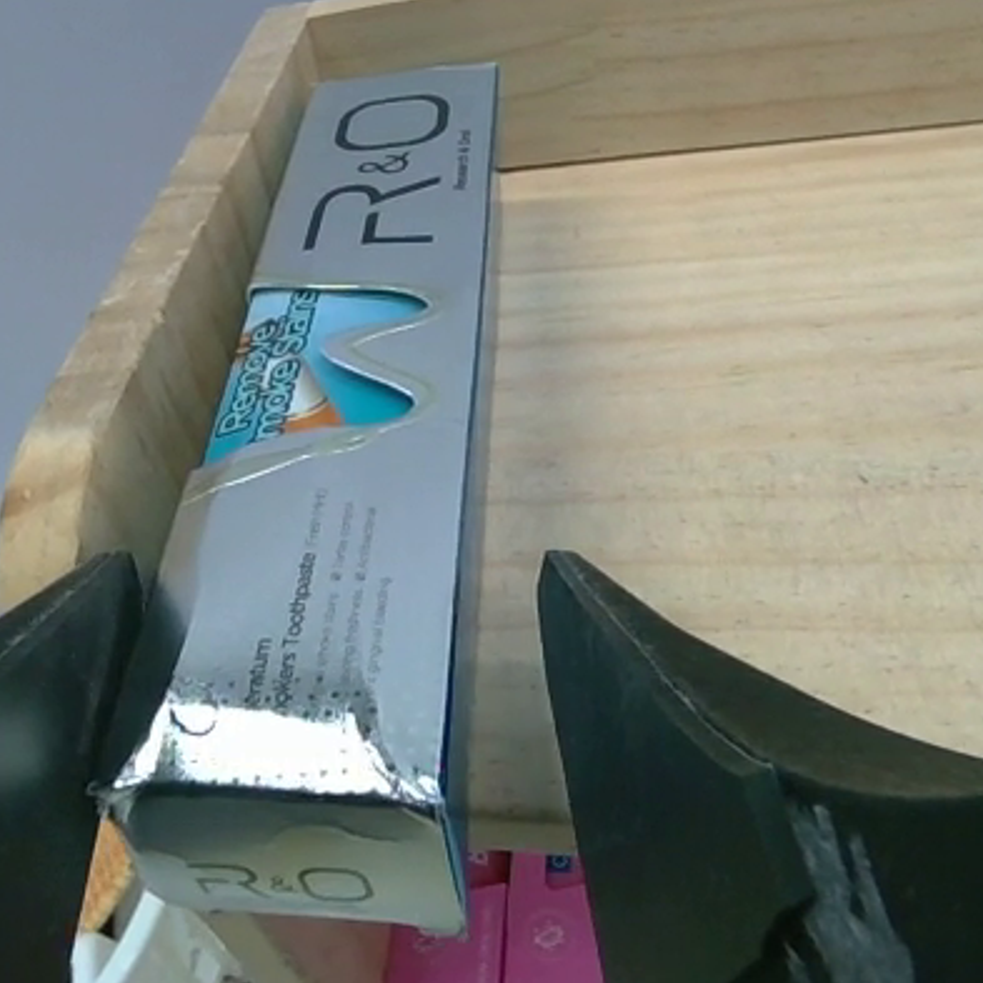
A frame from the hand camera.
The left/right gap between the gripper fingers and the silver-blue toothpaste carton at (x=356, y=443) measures 4 mm to the right.
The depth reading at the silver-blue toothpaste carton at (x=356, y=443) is 152 mm.
